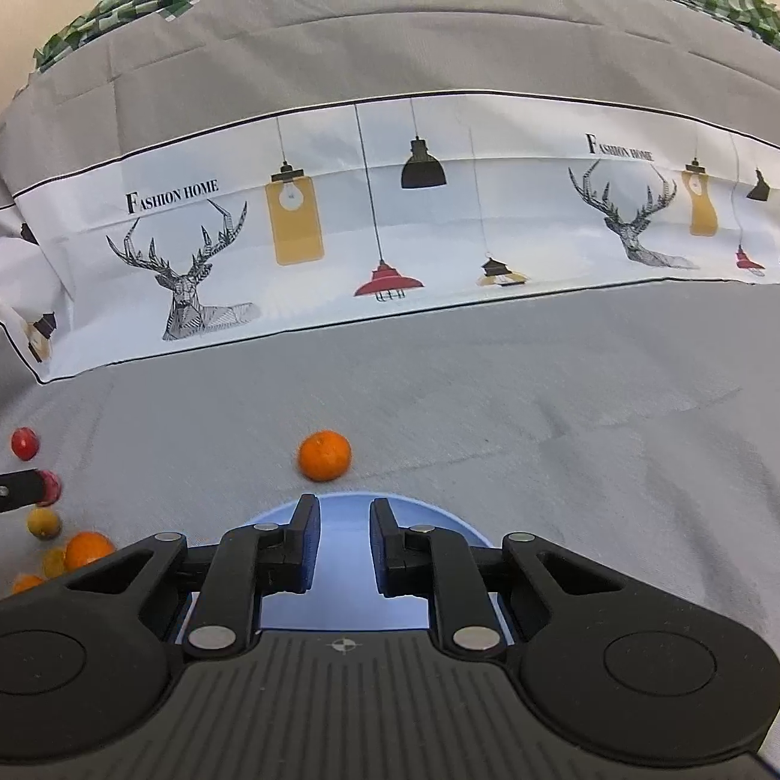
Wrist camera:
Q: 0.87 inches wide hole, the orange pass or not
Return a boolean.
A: False
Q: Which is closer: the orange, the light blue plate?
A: The nearer one is the light blue plate.
